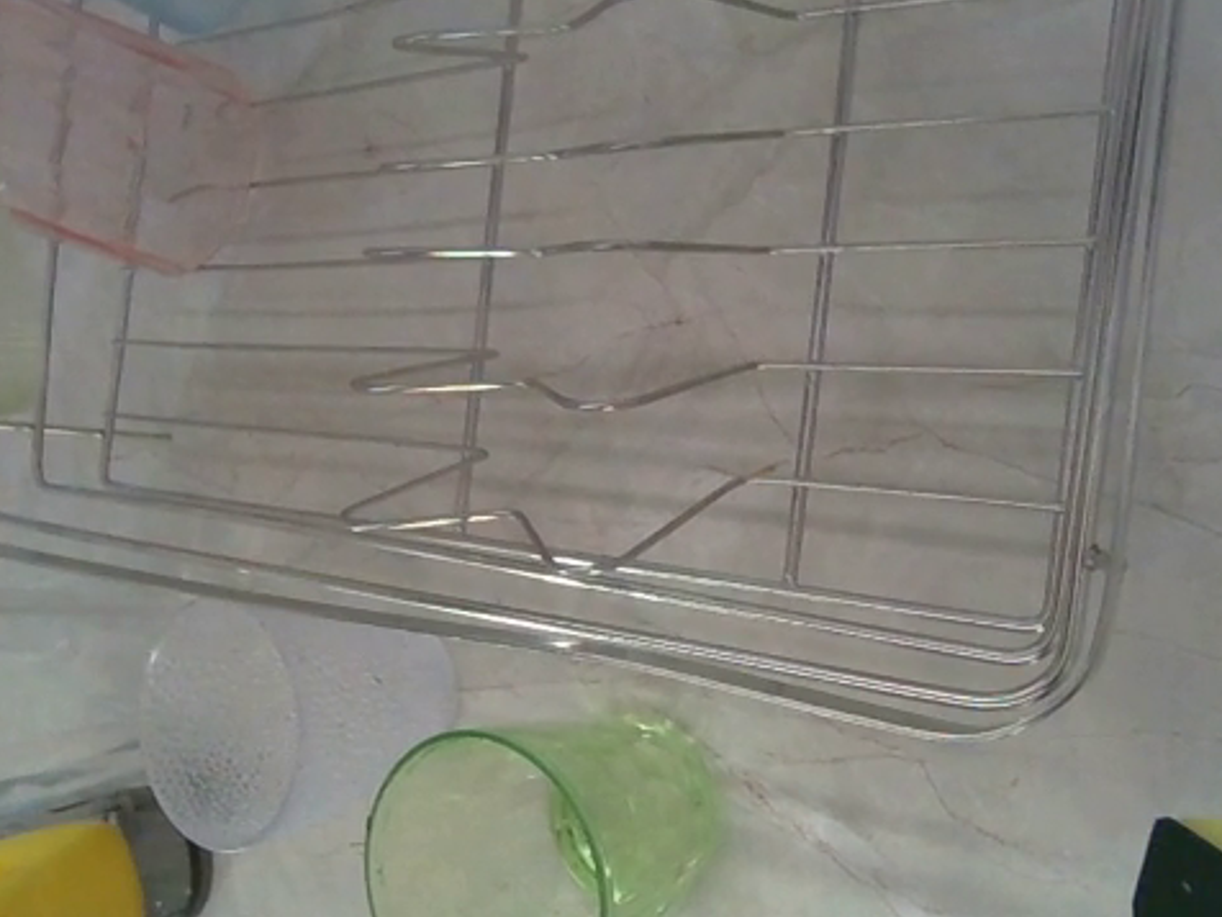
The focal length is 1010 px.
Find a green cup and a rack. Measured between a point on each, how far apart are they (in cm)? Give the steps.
Green cup: pixel (527, 848), depth ~ 30.7 cm
Rack: pixel (676, 324), depth ~ 30.7 cm
Gap across the image ~ 16.6 cm
Depth gap = 30.7 - 30.7 = 0.0 cm
Distance = sqrt(gap across the image**2 + depth gap**2) = sqrt(16.6**2 + 0.0**2) = 16.6 cm
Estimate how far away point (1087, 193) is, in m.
0.25
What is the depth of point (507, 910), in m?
0.28
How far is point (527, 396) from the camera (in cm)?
33.5
